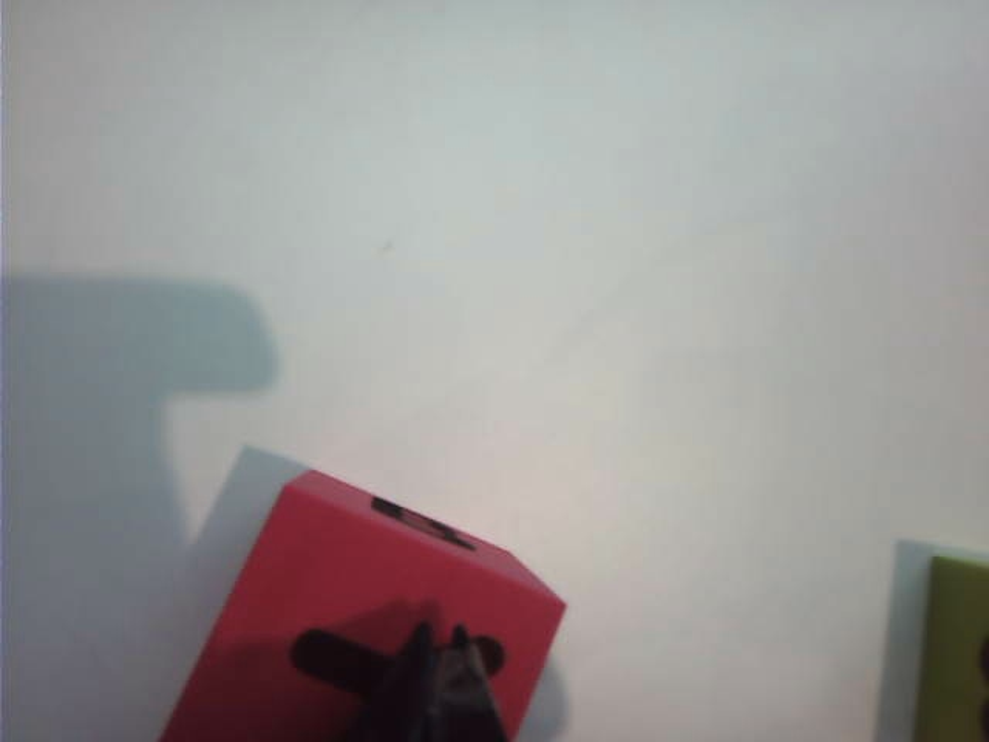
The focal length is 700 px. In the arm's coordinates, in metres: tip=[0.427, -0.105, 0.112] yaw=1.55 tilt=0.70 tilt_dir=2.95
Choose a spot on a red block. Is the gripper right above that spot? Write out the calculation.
Red block: at (345, 563)
Spot straight below the gripper: (433, 629)
Error right in the image ≈ -0.015 m
Error up in the image ≈ 0.010 m
Image right, in the arm's axes = (cos(yaw), sin(yaw)) = (cos(1.55), sin(1.55)) = (0.021, 1.000)
Image up, in the arm's axes = (-sin(yaw), cos(yaw)) = (-1.000, 0.021)
Move = error right · image right + error up · image up = -0.015 · (0.021, 1.000) + 0.010 · (-1.000, 0.021) = (-0.010, -0.015) m
New position = tip + move = (0.427, -0.105) + (-0.010, -0.015) = (0.417, -0.120) m
Length of the move = √((-0.010)² + (-0.015)²) = 0.018 m
Lined up (within 0.02 m)? 0.018 < 0.02, so yes
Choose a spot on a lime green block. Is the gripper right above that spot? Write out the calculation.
Lime green block: at (952, 699)
Spot straight below the gripper: (433, 629)
Error right in the image ≈ 0.127 m
Error up in the image ≈ -0.024 m
Image right, in the arm's axes = (cos(yaw), sin(yaw)) = (cos(1.55), sin(1.55)) = (0.021, 1.000)
Image up, in the arm's axes = (-sin(yaw), cos(yaw)) = (-1.000, 0.021)
Move = error right · image right + error up · image up = 0.127 · (0.021, 1.000) + (-0.024) · (-1.000, 0.021) = (0.027, 0.126) m
New position = tip + move = (0.427, -0.105) + (0.027, 0.126) = (0.454, 0.021) m
Length of the move = √(0.027² + 0.126²) = 0.129 m
Lined up (within 0.02 m)? 0.129 ≥ 0.02, so no
